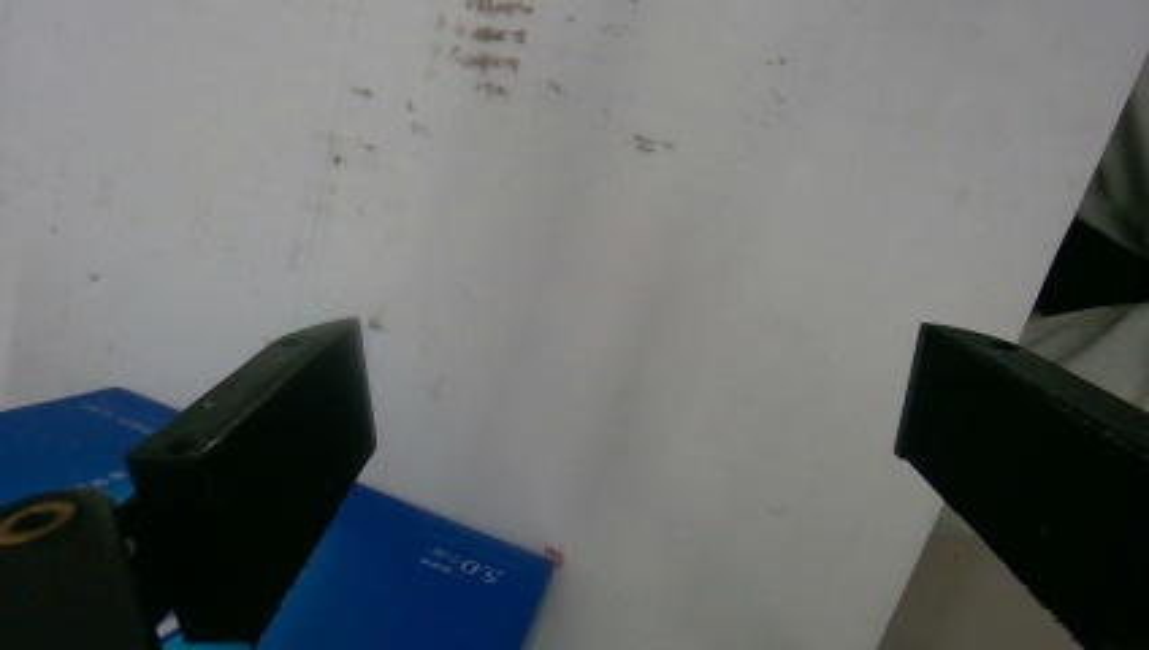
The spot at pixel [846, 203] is 0.0 centimetres above the table.
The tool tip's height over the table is 13.6 centimetres.
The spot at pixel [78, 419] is 3.3 centimetres above the table.
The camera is 24.7 centimetres above the table.
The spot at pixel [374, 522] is 2.0 centimetres above the table.
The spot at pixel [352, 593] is 6.0 centimetres above the table.
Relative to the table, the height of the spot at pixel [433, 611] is 5.4 centimetres.
